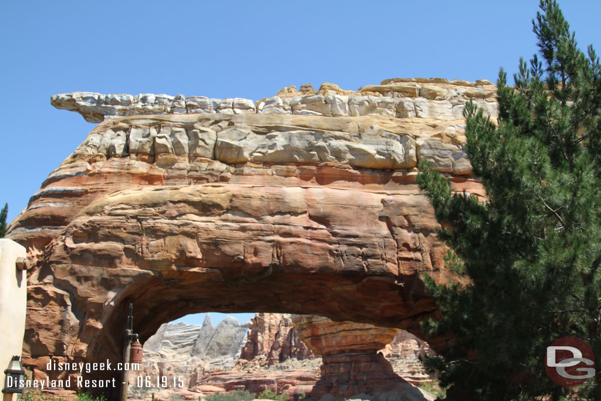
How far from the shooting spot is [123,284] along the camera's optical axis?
1248 centimetres

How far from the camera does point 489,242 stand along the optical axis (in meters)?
10.9

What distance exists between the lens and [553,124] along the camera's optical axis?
1140 cm

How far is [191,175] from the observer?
46.4 feet

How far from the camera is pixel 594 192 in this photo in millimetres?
10180

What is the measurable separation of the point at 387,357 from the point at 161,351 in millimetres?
38438

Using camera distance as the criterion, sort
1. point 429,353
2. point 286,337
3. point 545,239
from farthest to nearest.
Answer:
1. point 286,337
2. point 429,353
3. point 545,239

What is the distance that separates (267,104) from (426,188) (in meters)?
6.32

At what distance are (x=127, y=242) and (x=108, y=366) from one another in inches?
113

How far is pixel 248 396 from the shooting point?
1270 inches

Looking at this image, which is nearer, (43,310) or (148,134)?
(43,310)

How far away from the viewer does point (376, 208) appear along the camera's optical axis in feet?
45.3

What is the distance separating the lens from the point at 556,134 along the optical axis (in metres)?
11.4

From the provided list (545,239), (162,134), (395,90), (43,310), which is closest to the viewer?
(545,239)

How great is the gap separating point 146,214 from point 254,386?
27512 millimetres

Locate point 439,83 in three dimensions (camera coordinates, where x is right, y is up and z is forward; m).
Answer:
(4.47, 3.76, 18.55)

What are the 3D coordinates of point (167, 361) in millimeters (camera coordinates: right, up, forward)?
(-14472, -17571, 62656)

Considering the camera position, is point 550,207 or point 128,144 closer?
point 550,207

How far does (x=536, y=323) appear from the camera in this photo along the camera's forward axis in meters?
10.2

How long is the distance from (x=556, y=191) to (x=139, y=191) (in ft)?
29.5

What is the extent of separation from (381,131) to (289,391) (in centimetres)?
2299

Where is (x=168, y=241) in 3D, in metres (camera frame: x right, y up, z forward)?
(-2.92, -0.91, 12.76)

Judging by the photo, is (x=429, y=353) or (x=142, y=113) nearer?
(x=142, y=113)
